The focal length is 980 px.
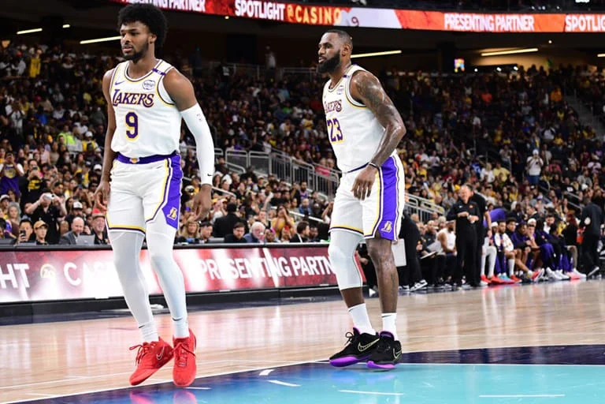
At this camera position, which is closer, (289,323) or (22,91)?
(289,323)

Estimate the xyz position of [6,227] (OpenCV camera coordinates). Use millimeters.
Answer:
(-4130, 357, 13711)

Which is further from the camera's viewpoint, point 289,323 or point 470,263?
point 470,263

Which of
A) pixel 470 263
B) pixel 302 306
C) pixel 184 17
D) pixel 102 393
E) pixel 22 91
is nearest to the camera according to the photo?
pixel 102 393

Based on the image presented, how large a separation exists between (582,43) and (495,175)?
35.4 feet

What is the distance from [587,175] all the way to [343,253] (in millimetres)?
25612

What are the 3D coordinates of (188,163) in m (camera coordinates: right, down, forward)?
(-2.43, -0.82, 20.98)

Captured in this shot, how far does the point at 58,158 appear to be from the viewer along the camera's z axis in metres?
18.8

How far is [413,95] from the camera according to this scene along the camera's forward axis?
32719 mm

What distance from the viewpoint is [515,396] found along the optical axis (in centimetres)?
473

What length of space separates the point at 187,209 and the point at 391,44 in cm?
2065

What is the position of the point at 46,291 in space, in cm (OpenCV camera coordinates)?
(-324, 113, 1241)

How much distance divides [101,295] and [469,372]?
813 cm

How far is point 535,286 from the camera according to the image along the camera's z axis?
703 inches

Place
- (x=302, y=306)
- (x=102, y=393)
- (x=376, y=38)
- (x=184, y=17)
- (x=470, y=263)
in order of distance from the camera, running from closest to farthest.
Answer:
(x=102, y=393), (x=302, y=306), (x=470, y=263), (x=184, y=17), (x=376, y=38)

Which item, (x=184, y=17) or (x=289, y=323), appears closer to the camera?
(x=289, y=323)

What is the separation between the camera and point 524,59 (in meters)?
41.2

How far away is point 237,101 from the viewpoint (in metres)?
26.9

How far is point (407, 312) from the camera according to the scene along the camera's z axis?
1155 cm

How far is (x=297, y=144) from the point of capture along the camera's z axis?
1030 inches

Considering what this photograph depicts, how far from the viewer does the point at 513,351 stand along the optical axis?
22.1ft

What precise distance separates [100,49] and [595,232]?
1770 cm

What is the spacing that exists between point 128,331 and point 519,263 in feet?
39.1
